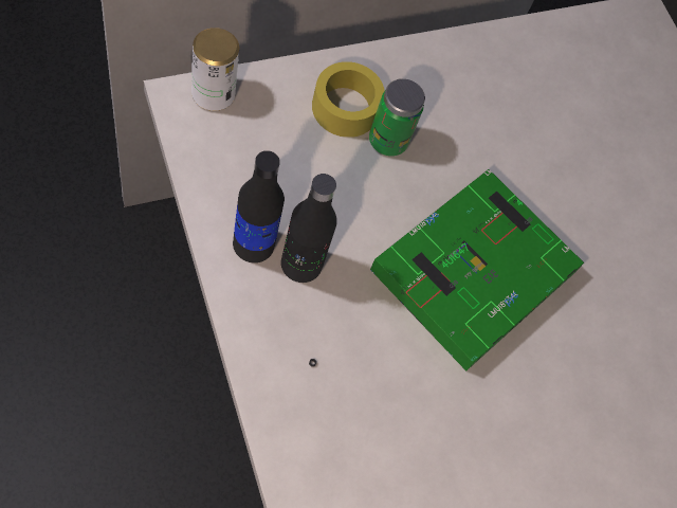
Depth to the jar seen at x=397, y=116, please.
Roughly 135 centimetres.
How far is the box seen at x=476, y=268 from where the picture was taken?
Roughly 134 centimetres.
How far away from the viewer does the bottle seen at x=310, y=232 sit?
Roughly 120 centimetres.
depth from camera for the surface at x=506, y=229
Roughly 138 centimetres.
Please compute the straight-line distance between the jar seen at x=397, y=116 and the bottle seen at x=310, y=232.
Roughly 26 centimetres.
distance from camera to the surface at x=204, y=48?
Roughly 133 centimetres.
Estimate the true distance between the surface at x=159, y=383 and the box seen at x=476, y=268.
Roughly 109 centimetres.
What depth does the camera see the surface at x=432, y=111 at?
Roughly 150 centimetres.
